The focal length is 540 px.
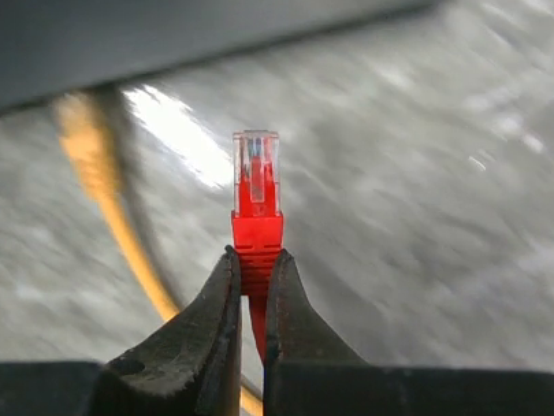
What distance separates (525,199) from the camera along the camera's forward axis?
169mm

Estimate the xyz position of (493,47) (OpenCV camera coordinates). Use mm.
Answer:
(65, -49, 161)

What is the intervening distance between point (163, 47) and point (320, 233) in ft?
0.254

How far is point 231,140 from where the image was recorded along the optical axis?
7.05 inches

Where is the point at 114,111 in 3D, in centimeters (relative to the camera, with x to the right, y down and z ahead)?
(-5.6, -3.3, 18.3)

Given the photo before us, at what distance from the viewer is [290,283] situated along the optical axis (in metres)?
0.120

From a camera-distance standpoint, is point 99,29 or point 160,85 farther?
point 160,85

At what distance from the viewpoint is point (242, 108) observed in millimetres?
176

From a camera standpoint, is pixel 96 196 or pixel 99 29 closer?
pixel 99 29

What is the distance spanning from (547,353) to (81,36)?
0.178 meters

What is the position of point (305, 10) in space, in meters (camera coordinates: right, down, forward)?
(0.008, -0.053, 0.144)

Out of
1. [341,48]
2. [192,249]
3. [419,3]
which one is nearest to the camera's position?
[419,3]

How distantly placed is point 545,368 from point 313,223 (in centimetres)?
9.1

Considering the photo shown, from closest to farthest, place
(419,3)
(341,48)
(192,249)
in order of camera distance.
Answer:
(419,3), (341,48), (192,249)

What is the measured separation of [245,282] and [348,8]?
7.7 centimetres

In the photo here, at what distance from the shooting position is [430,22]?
162mm

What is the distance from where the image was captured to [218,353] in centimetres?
8.3

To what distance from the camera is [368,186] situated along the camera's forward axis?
176 mm

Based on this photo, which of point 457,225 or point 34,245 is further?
point 34,245

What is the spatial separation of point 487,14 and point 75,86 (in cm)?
12.5

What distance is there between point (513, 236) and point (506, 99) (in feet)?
0.142

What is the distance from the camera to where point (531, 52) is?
0.160 m

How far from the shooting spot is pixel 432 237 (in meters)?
0.176
